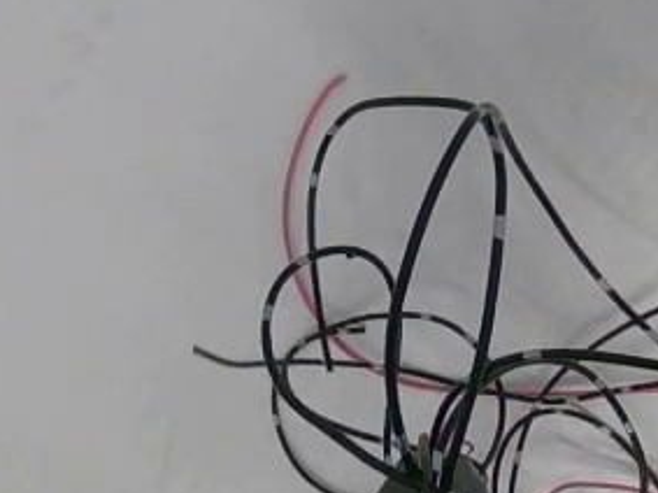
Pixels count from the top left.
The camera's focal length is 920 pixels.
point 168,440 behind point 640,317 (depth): 0.047 m
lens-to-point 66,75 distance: 0.230 m
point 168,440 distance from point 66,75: 0.094 m
